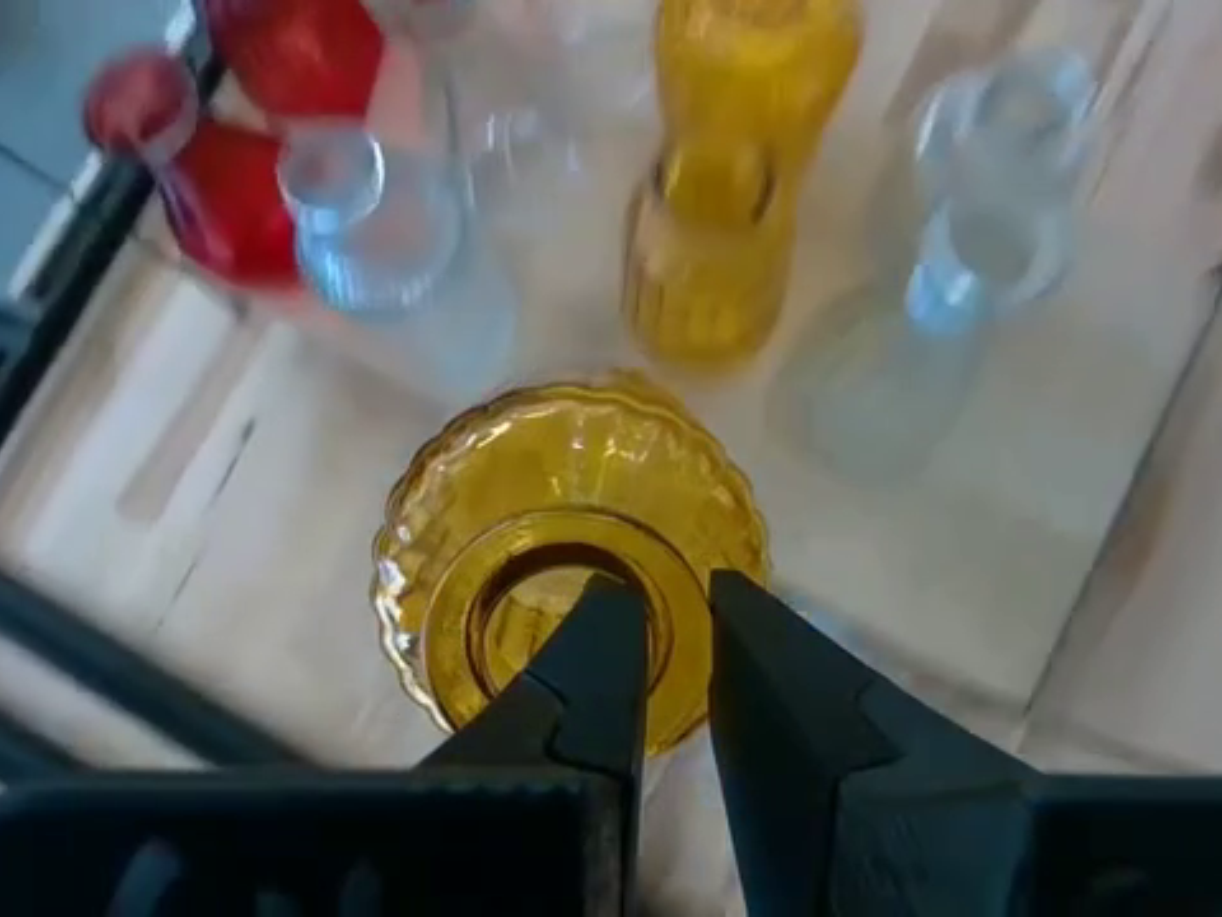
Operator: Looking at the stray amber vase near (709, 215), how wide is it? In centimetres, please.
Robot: 5.4 centimetres
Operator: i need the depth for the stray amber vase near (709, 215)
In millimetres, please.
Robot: 246 millimetres
